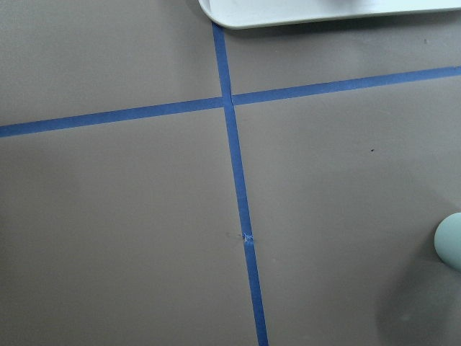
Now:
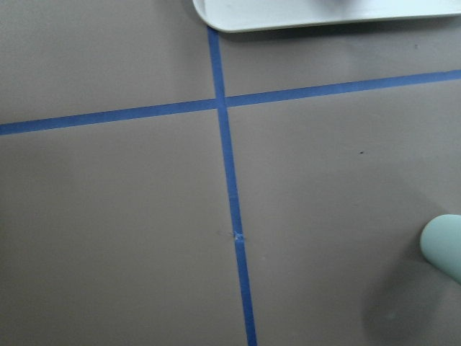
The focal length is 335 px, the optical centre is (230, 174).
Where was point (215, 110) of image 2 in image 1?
[222, 109]
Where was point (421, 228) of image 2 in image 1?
[434, 227]
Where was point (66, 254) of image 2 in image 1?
[70, 259]
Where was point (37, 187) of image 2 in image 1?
[39, 191]
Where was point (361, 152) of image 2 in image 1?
[372, 149]
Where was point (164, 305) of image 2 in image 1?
[172, 311]
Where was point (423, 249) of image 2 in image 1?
[437, 248]
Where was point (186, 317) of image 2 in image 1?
[195, 323]
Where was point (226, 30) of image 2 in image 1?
[232, 26]
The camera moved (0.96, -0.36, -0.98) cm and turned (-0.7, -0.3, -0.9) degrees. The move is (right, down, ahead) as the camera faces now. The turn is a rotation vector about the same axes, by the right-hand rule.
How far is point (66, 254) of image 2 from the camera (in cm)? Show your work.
Match in image 1: (70, 259)
Lens distortion: small
With the camera's turn undone = (70, 259) rotated by (0.7, 0.3, 0.9) degrees = (71, 252)
Parallax in x = 71 - 66 = 5 px, too small to triangulate
Depth: about 32.3 cm
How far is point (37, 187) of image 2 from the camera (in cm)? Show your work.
Match in image 1: (39, 191)
Lens distortion: small
With the camera's turn undone = (39, 191) rotated by (0.7, 0.3, 0.9) degrees = (41, 184)
Parallax in x = 41 - 37 = 4 px, too small to triangulate
Depth: about 31.7 cm
